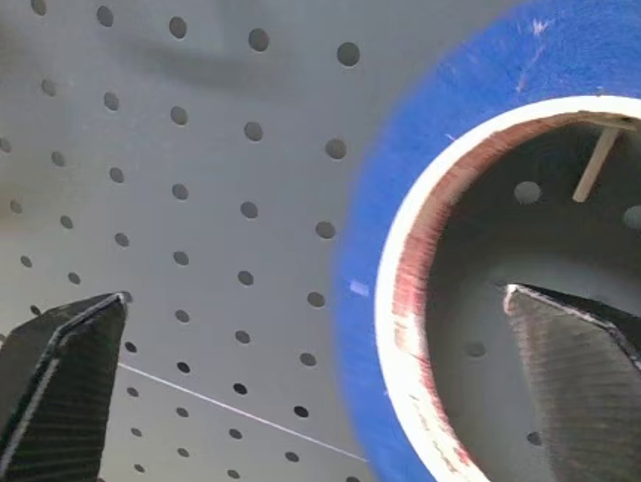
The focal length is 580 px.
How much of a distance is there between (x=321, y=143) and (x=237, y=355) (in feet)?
0.289

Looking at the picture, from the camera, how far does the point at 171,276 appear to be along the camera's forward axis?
0.200 meters

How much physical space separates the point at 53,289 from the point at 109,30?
11.0cm

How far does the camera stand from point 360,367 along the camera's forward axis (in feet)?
0.526

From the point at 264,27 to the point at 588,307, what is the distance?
105 mm

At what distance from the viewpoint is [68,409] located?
0.230ft

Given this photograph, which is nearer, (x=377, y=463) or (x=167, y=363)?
(x=377, y=463)

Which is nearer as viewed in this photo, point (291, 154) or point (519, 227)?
point (519, 227)

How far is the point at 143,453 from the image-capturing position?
0.835 feet

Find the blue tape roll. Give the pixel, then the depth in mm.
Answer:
[386,261], 139 mm

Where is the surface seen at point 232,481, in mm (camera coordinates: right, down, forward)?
(-37, 103, 239)

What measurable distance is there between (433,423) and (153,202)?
0.361 feet

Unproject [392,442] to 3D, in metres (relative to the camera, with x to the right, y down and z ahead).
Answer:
(0.019, 0.054, 0.155)

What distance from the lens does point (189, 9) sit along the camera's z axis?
15.6 centimetres

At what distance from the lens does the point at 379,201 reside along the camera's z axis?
0.140 meters

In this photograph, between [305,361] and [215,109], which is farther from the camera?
[305,361]

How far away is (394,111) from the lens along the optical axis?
0.145 metres

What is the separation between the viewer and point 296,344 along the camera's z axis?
192mm
